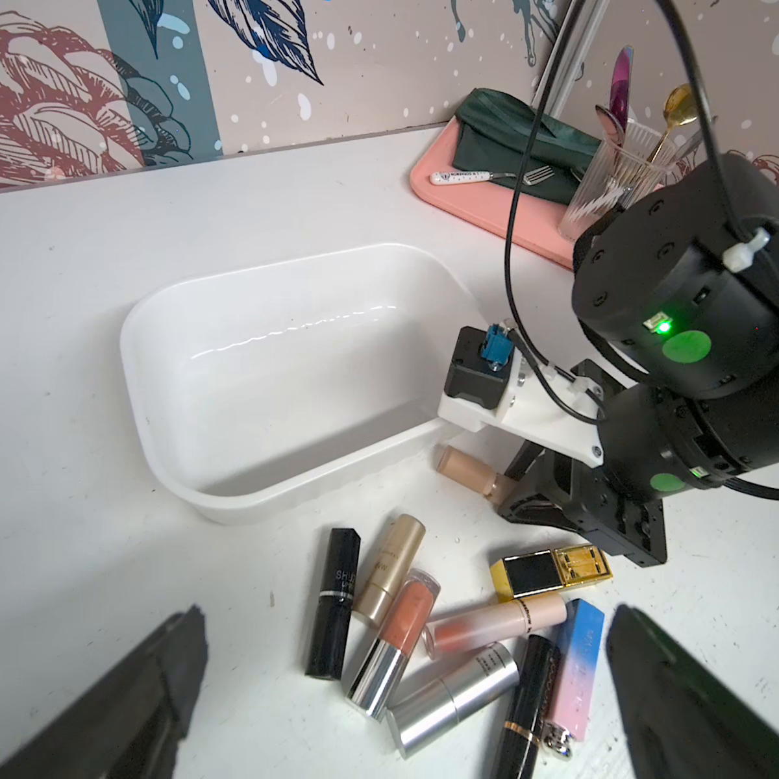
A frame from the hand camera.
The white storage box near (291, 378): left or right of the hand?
Left
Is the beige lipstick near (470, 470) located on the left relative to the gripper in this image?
No
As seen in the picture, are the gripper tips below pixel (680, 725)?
No
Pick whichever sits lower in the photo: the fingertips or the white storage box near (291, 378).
The fingertips
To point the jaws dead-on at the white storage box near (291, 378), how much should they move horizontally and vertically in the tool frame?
Left: 92 mm; down: 68 mm
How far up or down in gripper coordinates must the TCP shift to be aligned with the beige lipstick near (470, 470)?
Down: 107 mm
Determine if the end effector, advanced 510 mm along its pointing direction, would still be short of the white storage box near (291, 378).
No
